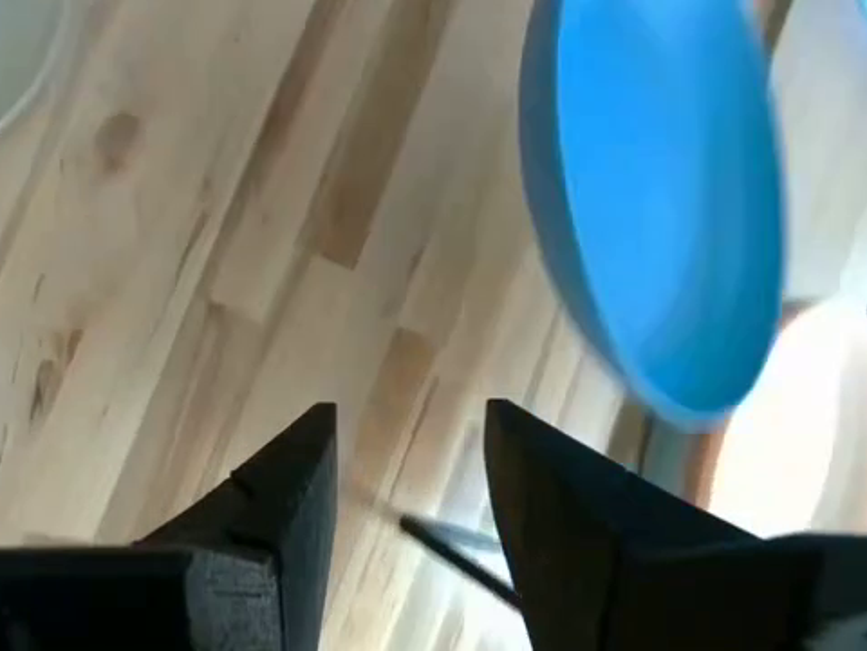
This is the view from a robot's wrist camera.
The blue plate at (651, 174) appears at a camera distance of 255 mm.
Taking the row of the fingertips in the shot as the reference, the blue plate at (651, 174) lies above it.
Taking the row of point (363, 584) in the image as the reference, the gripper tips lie above it.
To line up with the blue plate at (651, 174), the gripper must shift right.
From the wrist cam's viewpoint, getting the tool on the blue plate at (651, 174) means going up.
